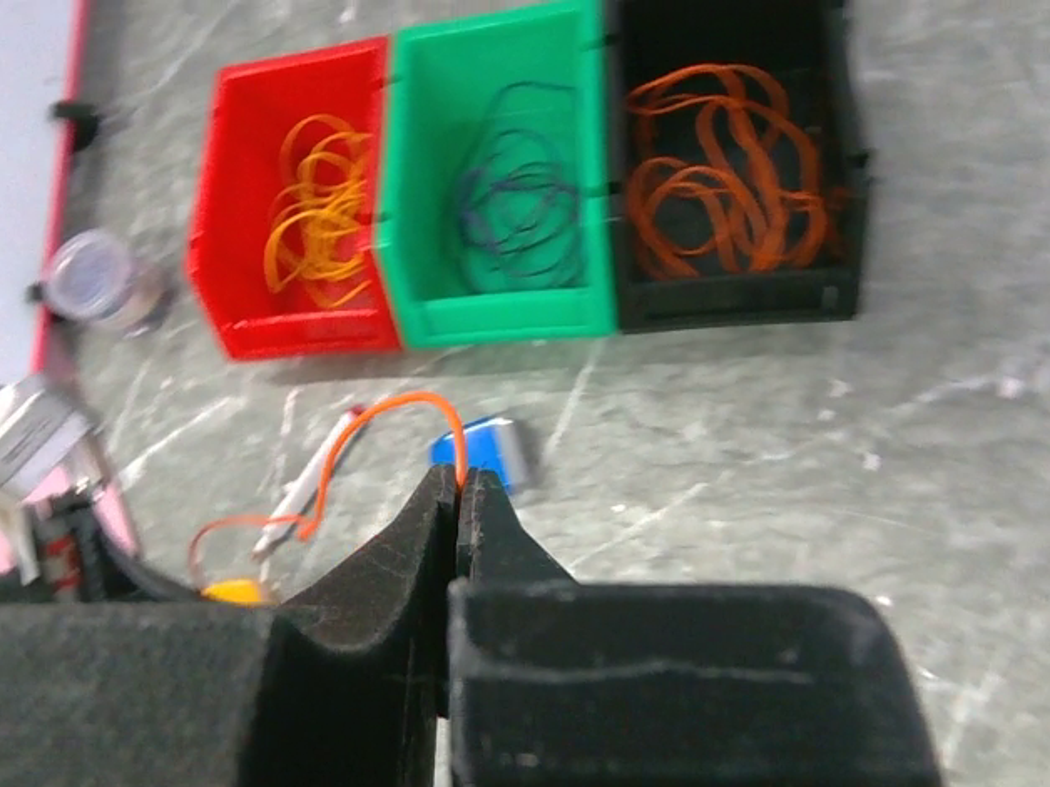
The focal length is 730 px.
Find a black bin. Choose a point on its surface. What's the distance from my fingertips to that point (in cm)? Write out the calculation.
Where the fingertips would meet: at (466, 489), depth: about 14.9 cm
Black bin: at (719, 288), depth: about 36.5 cm
Ahead = object depth - fingertip depth = 36.5 - 14.9 = 21.6 cm
Right of the fingertips: about 11.9 cm
Down from the fingertips: about -7.4 cm
Total distance = sqrt(ahead^2 + right^2 + down^2) = sqrt(21.6^2 + 11.9^2 + (-7.4)^2) = 25.7 cm
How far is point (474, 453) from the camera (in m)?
0.398
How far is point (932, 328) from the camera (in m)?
0.374
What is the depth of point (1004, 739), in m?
0.319
